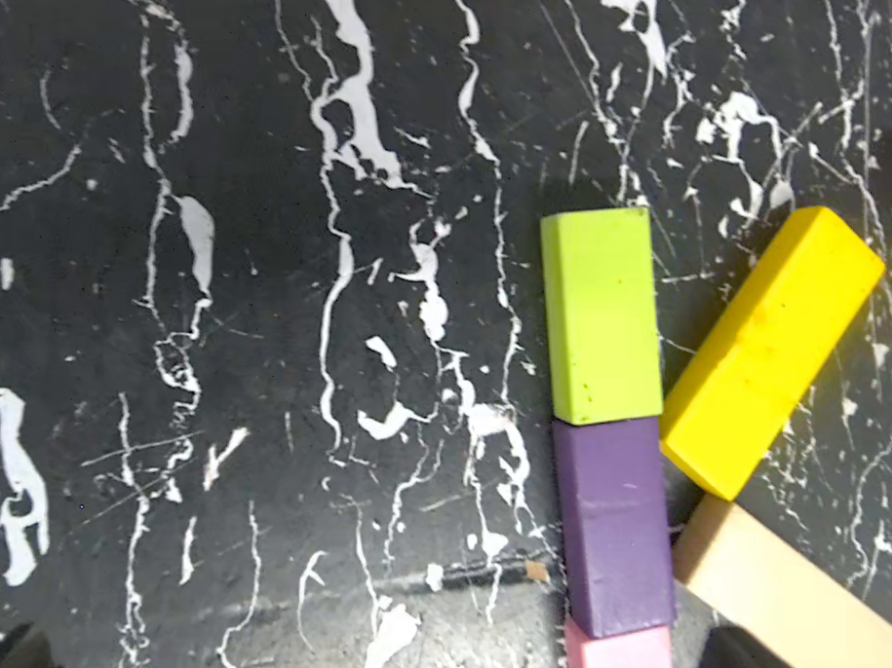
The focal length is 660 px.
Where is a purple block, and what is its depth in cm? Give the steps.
Position in the image: (613, 500)
Endpoints: (564, 530), (665, 520)
Apparent size = √((665 − 564)² + (530 − 520)²) = 101 px
Real size ≈ 3.1 cm
Distance from the camera = focal length × real size ÷ apparent size = 660 × 3.1 ÷ 101 = 20.3 cm
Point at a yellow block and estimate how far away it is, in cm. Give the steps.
Position in the image: (736, 394)
Endpoints: (685, 472), (848, 228)
Apparent size = √((848 − 685)² + (472 − 228)²) = 293 px
Real size ≈ 9.2 cm
Distance from the camera = focal length × real size ÷ apparent size = 660 × 9.2 ÷ 293 = 20.7 cm
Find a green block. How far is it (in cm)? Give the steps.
Position in the image: (600, 269)
Endpoints: (546, 320), (654, 312)
Apparent size = √((654 − 546)² + (320 − 312)²) = 108 px
Real size ≈ 3.3 cm
Distance from the camera = focal length × real size ÷ apparent size = 660 × 3.3 ÷ 108 = 20.2 cm
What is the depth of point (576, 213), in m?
0.199
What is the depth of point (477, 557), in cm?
20.8
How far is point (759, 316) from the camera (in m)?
0.207
